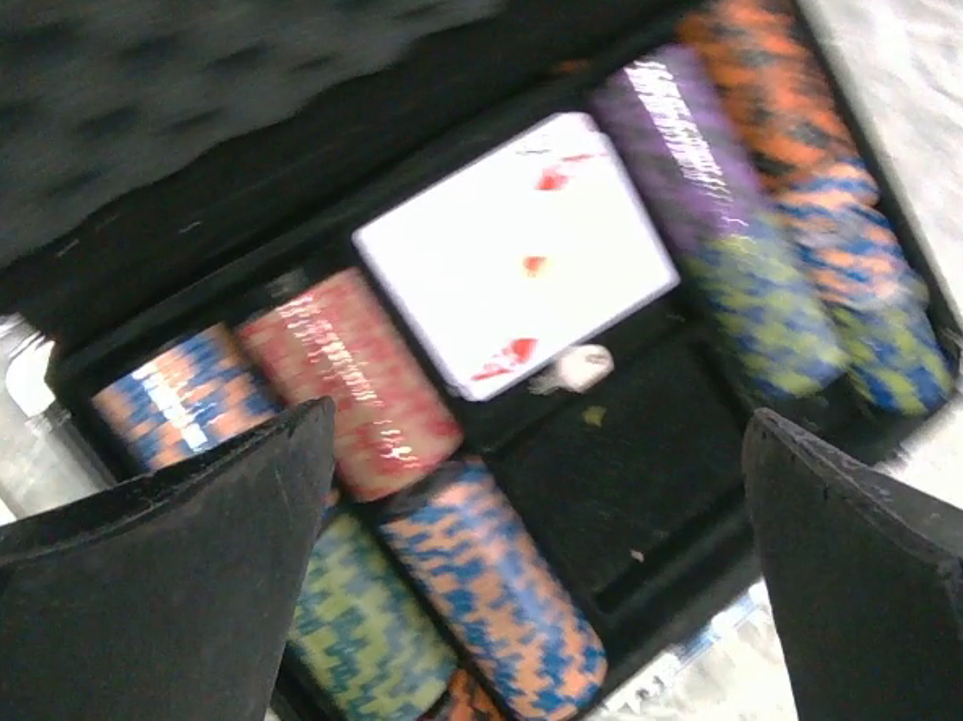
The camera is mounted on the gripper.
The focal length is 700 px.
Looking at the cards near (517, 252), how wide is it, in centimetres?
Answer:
9.5 cm
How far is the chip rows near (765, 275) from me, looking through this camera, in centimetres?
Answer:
25.6 cm
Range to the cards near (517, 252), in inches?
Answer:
9.7 in
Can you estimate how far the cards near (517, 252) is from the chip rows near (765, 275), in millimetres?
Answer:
91 mm
